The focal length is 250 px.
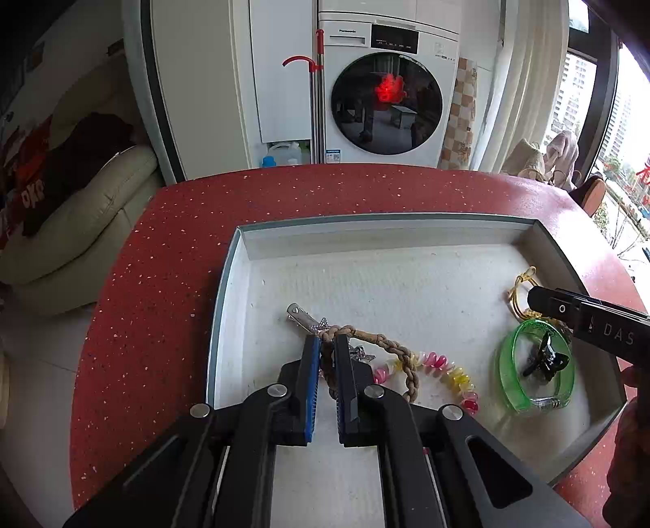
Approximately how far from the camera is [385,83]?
2.537 ft

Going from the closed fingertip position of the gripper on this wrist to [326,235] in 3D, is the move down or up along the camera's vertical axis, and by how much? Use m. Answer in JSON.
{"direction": "up", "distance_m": 0.066}

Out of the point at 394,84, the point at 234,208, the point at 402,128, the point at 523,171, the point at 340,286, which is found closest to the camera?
the point at 340,286

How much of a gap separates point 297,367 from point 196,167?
90.5cm

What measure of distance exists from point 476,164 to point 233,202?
1365 millimetres

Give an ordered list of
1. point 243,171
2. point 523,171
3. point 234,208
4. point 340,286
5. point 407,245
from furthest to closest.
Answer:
point 523,171 > point 243,171 > point 234,208 > point 407,245 > point 340,286

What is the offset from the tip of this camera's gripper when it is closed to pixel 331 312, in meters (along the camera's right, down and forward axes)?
(0.003, -0.012, 0.036)

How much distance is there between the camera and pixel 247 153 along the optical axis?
2.449 ft

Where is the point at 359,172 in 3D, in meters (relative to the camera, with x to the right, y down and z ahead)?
(0.040, -0.131, 0.293)

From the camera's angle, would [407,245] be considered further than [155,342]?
Yes

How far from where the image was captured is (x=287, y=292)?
0.177 m

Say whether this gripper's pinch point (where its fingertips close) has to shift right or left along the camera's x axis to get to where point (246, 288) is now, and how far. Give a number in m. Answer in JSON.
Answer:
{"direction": "left", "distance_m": 0.059}

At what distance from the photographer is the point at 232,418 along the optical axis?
6.8 centimetres

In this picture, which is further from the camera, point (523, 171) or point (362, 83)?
point (362, 83)

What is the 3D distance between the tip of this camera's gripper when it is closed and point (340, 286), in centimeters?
5.7

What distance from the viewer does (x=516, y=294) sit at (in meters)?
0.171

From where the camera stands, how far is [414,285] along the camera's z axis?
0.179m

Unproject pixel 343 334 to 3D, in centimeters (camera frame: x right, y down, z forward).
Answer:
(0.7, 2.7, 11.8)

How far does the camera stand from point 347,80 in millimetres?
765

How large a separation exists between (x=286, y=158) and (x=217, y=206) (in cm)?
90.5

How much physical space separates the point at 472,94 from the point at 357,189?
3.815 feet

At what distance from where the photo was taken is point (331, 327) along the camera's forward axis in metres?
0.143

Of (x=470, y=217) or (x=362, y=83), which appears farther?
(x=362, y=83)

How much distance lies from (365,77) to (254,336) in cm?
104.6

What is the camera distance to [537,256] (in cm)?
19.3

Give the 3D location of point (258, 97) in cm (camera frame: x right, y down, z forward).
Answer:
(-28.7, -75.2, 81.8)

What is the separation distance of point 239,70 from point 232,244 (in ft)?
2.478
